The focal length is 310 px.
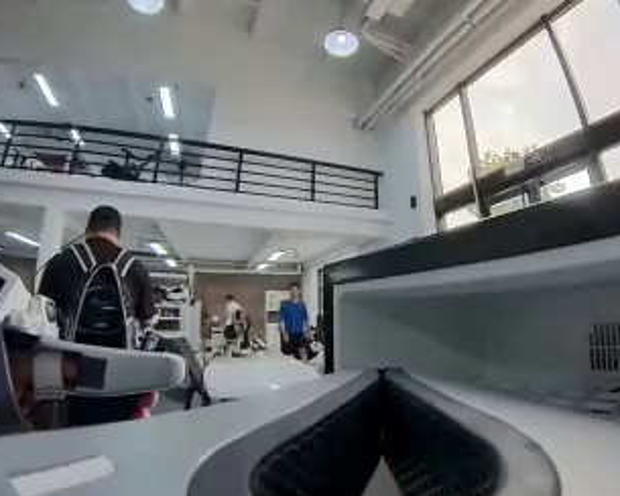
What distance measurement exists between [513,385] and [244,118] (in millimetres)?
5195

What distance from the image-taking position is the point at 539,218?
107mm

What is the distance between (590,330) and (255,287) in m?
6.168

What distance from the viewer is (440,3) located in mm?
3347

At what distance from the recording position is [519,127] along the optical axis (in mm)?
2907

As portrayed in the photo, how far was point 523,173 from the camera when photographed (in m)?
2.895

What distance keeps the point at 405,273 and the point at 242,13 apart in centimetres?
563.9

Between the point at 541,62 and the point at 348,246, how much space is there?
441.1 cm

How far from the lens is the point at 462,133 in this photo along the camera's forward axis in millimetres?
3842

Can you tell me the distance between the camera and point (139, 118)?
4.903m

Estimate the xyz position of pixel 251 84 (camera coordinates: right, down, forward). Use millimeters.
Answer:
(-1082, -2716, 4832)

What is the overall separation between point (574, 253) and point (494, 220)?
0.043 m

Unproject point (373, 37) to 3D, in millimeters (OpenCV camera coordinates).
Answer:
(823, -3153, 3913)

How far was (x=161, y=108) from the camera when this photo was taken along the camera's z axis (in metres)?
4.901

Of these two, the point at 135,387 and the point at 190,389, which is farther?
the point at 190,389

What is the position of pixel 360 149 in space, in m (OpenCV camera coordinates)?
(0.877, -1.778, 5.280)

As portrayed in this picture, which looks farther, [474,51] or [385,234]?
[385,234]

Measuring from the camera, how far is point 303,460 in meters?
0.075

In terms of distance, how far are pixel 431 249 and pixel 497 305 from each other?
0.222m

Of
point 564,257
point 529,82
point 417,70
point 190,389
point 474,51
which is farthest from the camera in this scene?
point 417,70

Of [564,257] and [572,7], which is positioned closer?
[564,257]

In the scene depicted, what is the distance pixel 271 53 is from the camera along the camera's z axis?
4945mm

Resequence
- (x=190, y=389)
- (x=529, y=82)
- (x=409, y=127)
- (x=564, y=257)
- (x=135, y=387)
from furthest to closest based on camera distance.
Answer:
(x=409, y=127)
(x=529, y=82)
(x=190, y=389)
(x=135, y=387)
(x=564, y=257)
